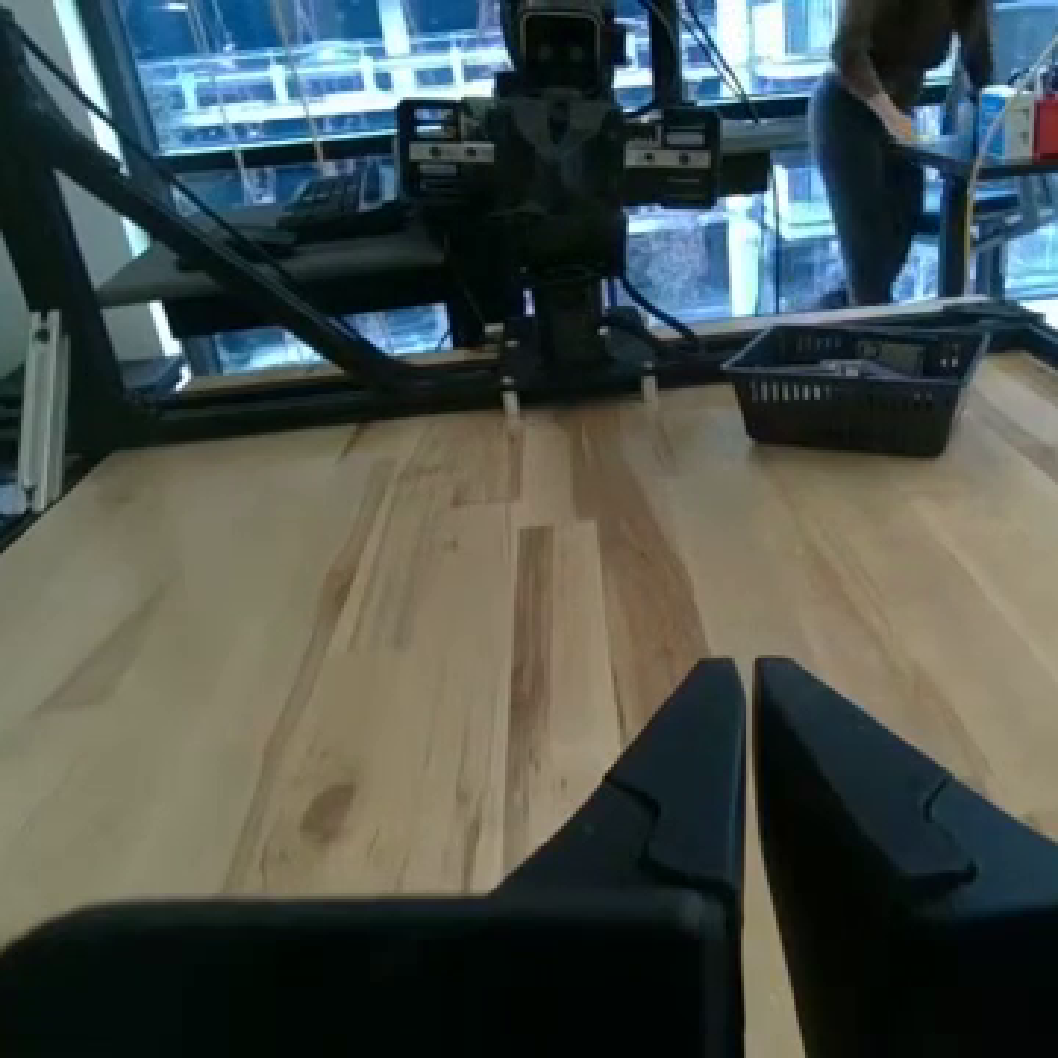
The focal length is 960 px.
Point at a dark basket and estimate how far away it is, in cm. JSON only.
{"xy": [818, 409], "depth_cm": 61.0}
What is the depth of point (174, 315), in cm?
94.2
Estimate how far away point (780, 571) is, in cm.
48.3
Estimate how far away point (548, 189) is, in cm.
53.4
